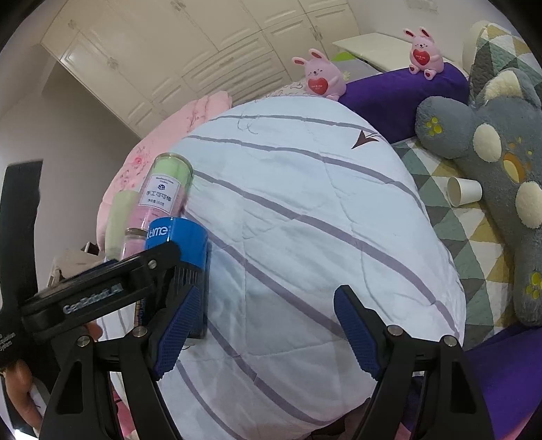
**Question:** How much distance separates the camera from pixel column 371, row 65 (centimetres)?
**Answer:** 77.6 centimetres

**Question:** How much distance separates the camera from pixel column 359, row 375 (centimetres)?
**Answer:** 10.2 centimetres

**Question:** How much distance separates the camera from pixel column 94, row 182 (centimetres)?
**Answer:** 208.5 centimetres

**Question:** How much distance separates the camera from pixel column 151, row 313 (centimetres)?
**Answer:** 14.0 centimetres

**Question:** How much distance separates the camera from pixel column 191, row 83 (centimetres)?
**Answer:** 156.5 centimetres

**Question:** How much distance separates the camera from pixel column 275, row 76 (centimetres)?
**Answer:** 160.3 centimetres

